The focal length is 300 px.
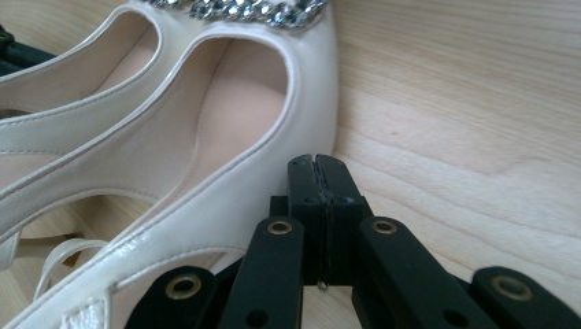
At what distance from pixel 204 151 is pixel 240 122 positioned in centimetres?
2.5

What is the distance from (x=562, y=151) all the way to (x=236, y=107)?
141mm

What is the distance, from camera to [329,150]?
13.2 cm

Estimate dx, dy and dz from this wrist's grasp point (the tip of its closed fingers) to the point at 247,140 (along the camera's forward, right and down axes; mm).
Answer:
(37, -30, -18)

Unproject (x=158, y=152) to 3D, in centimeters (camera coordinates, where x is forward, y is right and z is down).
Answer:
(13.2, -5.9, -0.5)

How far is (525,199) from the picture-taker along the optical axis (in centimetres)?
10.4

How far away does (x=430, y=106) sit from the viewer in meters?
0.125

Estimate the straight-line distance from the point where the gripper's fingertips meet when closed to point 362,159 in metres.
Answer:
0.030

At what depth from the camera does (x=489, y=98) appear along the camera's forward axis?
0.117 m

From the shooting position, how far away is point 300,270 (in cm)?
5.8

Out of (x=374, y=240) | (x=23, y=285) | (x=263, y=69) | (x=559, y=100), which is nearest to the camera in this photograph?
(x=374, y=240)

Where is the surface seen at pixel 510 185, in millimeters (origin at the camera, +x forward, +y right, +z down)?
(107, 80, 8)

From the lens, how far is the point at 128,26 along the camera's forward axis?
18.0 centimetres

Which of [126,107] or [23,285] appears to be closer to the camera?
[126,107]

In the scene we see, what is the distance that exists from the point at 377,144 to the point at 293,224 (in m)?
0.071

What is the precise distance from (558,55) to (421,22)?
5.3 centimetres

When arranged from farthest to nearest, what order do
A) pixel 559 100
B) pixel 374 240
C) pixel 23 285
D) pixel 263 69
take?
1. pixel 23 285
2. pixel 263 69
3. pixel 559 100
4. pixel 374 240

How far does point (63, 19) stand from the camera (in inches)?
10.57

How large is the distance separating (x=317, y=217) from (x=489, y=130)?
83 millimetres

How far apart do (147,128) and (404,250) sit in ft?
0.346

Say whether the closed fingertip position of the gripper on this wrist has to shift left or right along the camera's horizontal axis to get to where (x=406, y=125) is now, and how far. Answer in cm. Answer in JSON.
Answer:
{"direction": "right", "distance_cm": 4.1}

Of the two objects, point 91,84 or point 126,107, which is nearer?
point 126,107

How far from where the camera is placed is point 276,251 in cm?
6.3

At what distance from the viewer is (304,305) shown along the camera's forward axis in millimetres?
122

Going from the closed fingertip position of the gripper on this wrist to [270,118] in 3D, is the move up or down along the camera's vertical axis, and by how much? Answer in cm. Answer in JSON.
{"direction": "up", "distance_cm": 2.9}

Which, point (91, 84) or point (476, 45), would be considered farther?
point (91, 84)

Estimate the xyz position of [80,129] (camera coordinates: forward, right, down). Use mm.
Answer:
(113, -80, -13)
